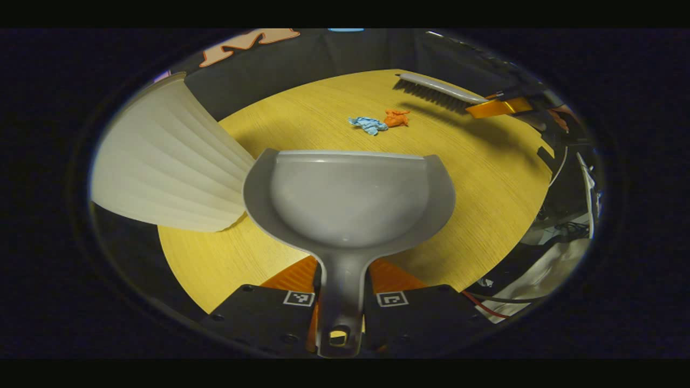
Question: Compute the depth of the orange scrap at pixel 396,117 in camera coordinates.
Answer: 28.2 cm

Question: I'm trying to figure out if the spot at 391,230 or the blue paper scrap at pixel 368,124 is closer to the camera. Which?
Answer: the spot at 391,230

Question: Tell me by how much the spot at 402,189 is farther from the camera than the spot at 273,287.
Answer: 10.1 cm

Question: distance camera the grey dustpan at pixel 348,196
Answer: 18.1 cm

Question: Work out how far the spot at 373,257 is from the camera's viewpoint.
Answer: 11.7 cm

